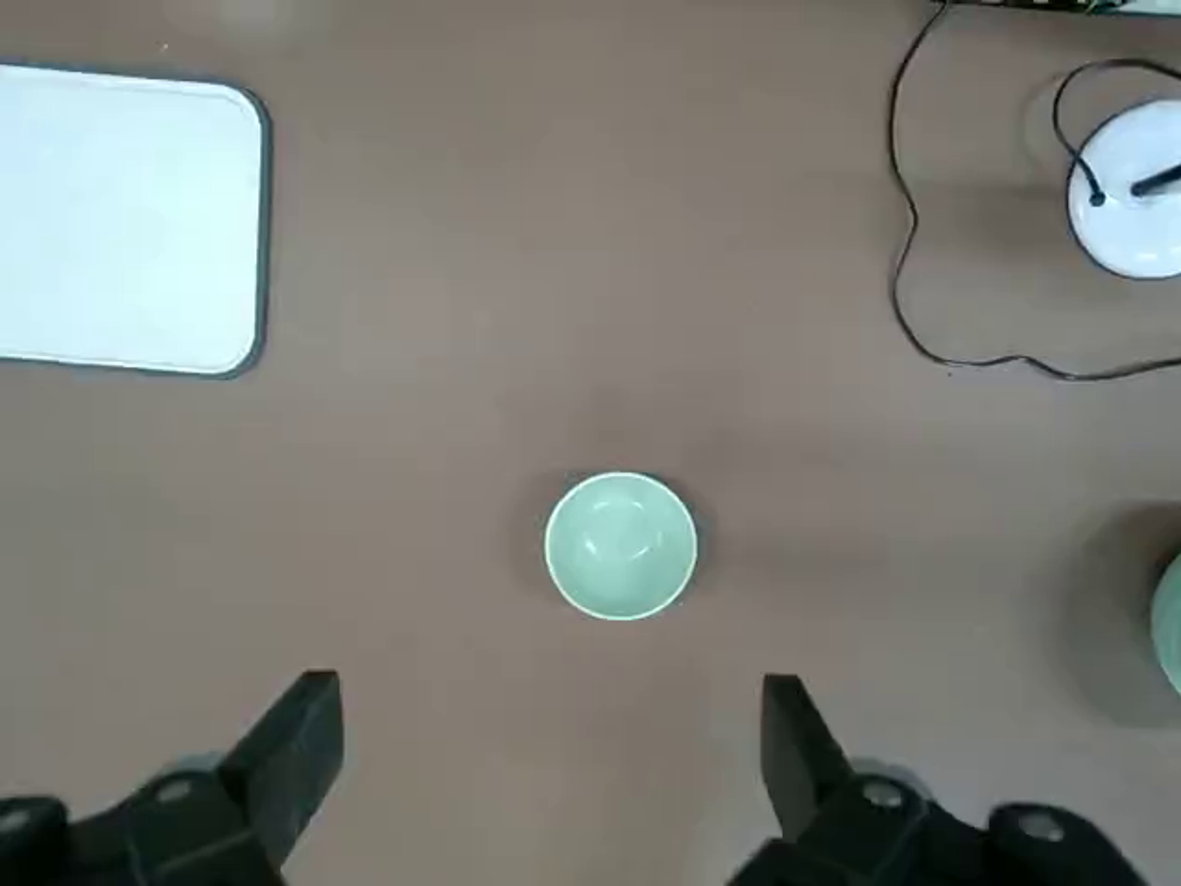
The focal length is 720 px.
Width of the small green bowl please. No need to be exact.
about 13 cm

